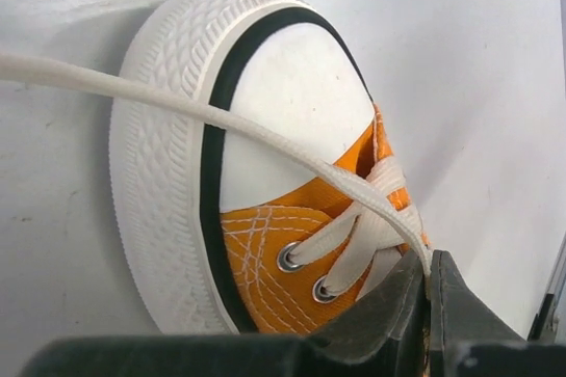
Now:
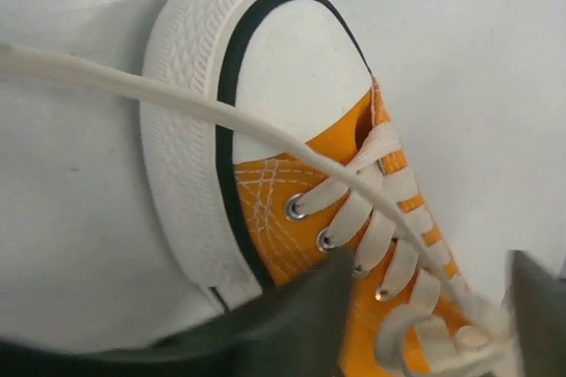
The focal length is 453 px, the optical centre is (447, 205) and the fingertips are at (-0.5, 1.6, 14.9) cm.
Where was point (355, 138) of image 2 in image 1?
[356, 175]
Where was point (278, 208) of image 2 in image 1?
[270, 258]
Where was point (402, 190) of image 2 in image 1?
[406, 230]
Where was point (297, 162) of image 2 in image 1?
[292, 207]
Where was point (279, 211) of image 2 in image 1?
[271, 262]
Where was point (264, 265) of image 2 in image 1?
[254, 322]
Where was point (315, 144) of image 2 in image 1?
[314, 186]
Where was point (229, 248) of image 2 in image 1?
[213, 307]
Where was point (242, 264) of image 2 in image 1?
[228, 322]
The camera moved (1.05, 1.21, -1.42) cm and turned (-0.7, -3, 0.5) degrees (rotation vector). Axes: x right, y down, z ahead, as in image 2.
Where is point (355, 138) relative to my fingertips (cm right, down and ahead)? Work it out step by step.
Match in image 1: (356, 175)
Lens distortion: small
With the camera's turn undone = (356, 175) rotated by (0.7, 3, -0.5) degrees = (380, 170)
Parallax in y = 170 - 138 = 32 px
Pixels from centre = 170 - 205 = -35 px
Depth = (focal length * move down - pixels from centre * move ahead) / parallax = (453 * 1.21 - (-35) * (-1.42)) / 32 = (548.13 - 49.7) / 32 = 498.43 / 32 = 15.6 cm
Right of the camera = (x - centre x) * depth / focal length = (355 - 447) * 15.6 / 453 = -3.2 cm
Down from the camera = (y - centre y) * depth / focal length = (138 - 205) * 15.6 / 453 = -2.3 cm
Offset = (right, down, depth) - fingertips = (-3.2, -2.3, 15.6) - (-0.5, 1.6, 14.9) = (-2.7, -3.9, 0.7) cm
Between the fingers? no
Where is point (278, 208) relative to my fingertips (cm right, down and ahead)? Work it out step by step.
Match in image 1: (270, 258)
Lens distortion: small
With the camera's turn undone = (270, 258) rotated by (0.7, 3, -0.5) degrees = (297, 253)
Parallax in y = 253 - 208 = 45 px
Pixels from centre = 253 - 205 = 48 px
Depth = (focal length * move down - pixels from centre * move ahead) / parallax = (453 * 1.21 - 48 * (-1.42)) / 45 = (548.13 - (-68.16)) / 45 = 616.29 / 45 = 13.7 cm
Right of the camera = (x - centre x) * depth / focal length = (278 - 447) * 13.7 / 453 = -5.1 cm
Down from the camera = (y - centre y) * depth / focal length = (208 - 205) * 13.7 / 453 = 0.1 cm
Offset = (right, down, depth) - fingertips = (-5.1, 0.1, 13.7) - (-0.5, 1.6, 14.9) = (-4.6, -1.5, -1.2) cm
Between the fingers? no
